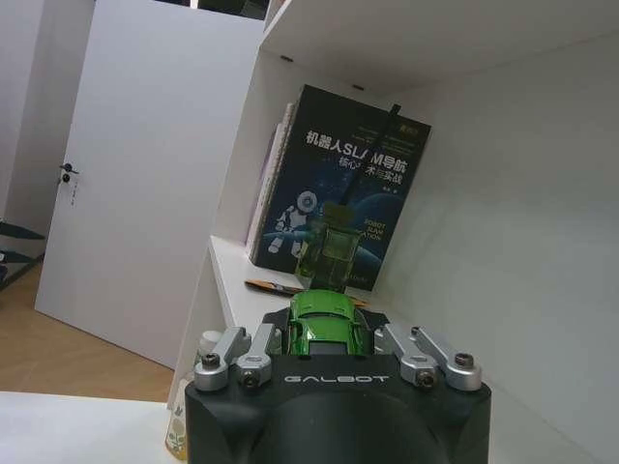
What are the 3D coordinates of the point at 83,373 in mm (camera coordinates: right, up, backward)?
(-1112, -699, -1895)

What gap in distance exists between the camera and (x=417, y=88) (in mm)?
589

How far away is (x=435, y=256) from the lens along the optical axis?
46.3 centimetres

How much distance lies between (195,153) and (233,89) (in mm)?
404

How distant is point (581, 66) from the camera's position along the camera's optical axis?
335 mm

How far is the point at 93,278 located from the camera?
226.0cm

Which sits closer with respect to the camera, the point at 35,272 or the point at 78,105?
the point at 78,105

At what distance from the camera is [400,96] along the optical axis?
24.94 inches

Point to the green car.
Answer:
(329, 324)

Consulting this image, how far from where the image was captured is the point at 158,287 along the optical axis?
2229 mm

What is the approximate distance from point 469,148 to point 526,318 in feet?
0.699

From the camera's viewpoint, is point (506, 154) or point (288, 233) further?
point (288, 233)

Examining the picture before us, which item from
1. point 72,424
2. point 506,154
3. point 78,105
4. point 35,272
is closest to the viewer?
point 506,154

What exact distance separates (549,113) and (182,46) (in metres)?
2.095

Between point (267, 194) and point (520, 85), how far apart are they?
0.340 m

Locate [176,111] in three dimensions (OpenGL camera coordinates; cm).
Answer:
(-70.0, 68.0, -207.1)

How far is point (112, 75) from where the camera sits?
208.8cm

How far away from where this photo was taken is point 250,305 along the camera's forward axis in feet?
1.238
